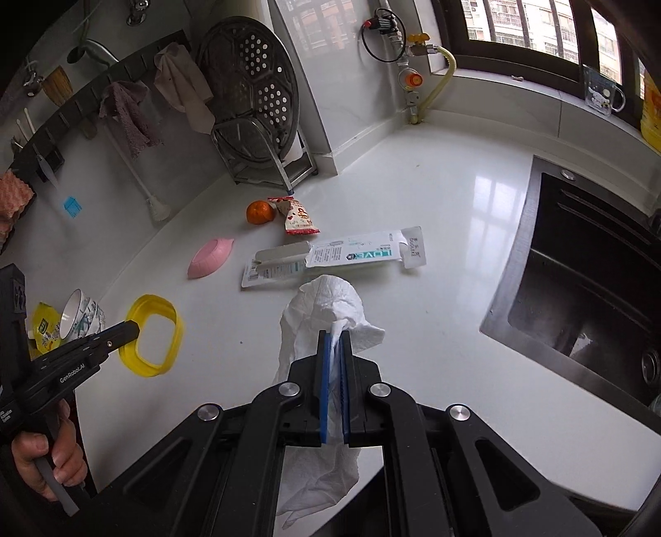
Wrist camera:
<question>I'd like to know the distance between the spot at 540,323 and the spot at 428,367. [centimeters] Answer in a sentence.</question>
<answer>A string stretched from the spot at 540,323 to the spot at 428,367 would measure 13.3 cm.</answer>
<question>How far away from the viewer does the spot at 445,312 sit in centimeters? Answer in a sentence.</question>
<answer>From where the picture was taken, the spot at 445,312 is about 23.7 cm away.</answer>
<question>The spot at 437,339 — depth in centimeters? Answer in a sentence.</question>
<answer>From the viewpoint of this photo, the spot at 437,339 is 22.4 cm away.</answer>
